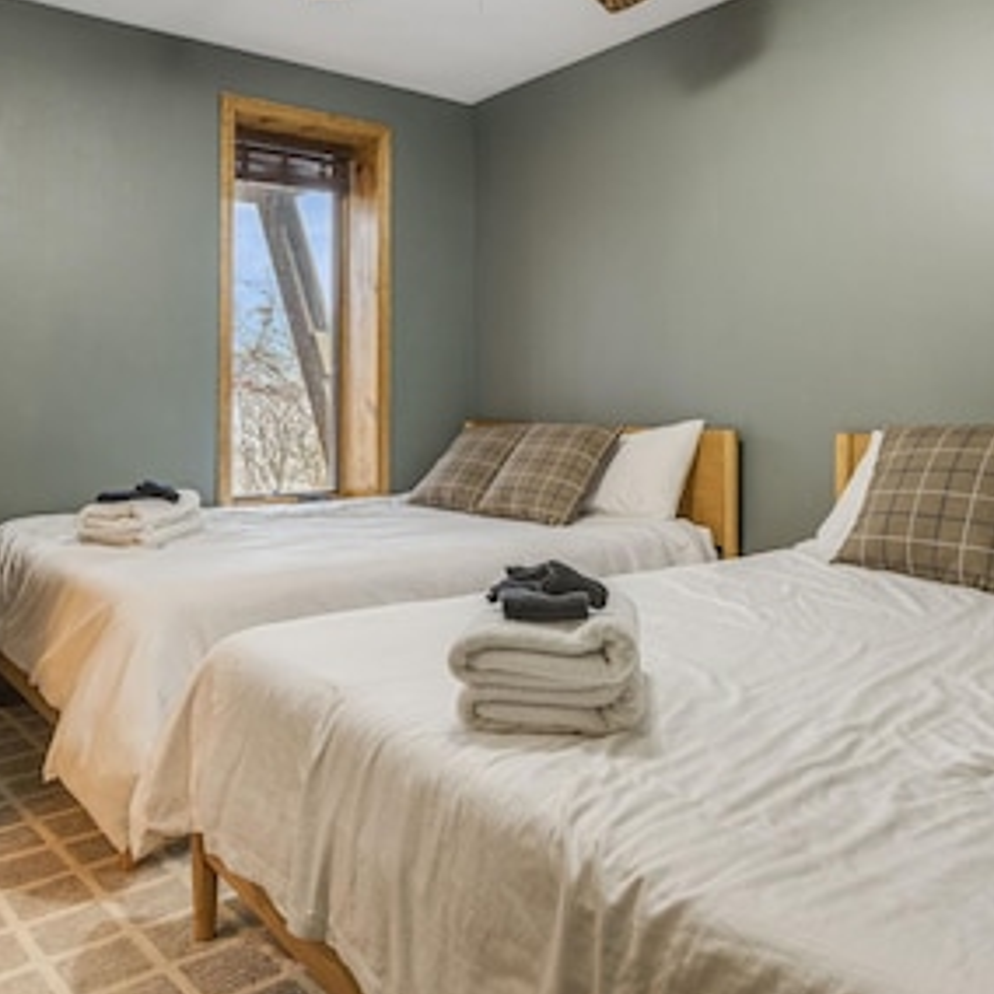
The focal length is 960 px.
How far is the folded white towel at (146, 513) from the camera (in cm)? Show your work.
Endpoints: (76, 520), (200, 506)
Real span ≈ 38.4 cm
Span in the image = √((200 − 76)² + (520 − 506)²) = 125 px
Depth = focal length × real span / span in the image = 960 × 38.4 / 125 = 294.9 cm
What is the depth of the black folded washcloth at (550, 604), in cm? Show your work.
Endpoints: (497, 604), (593, 610)
Real span ≈ 14.3 cm
Span in the image = √((593 − 497)² + (610 − 604)²) = 96 px
Depth = focal length × real span / span in the image = 960 × 14.3 / 96 = 143.0 cm
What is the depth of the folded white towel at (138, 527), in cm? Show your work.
Endpoints: (75, 534), (200, 527)
Real span ≈ 37.4 cm
Span in the image = √((200 − 75)² + (534 − 527)²) = 125 px
Depth = focal length × real span / span in the image = 960 × 37.4 / 125 = 287.2 cm
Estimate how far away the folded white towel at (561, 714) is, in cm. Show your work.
Endpoints: (458, 716), (649, 705)
Real span ≈ 25.3 cm
Span in the image = √((649 − 458)² + (716 − 705)²) = 191 px
Depth = focal length × real span / span in the image = 960 × 25.3 / 191 = 127.2 cm
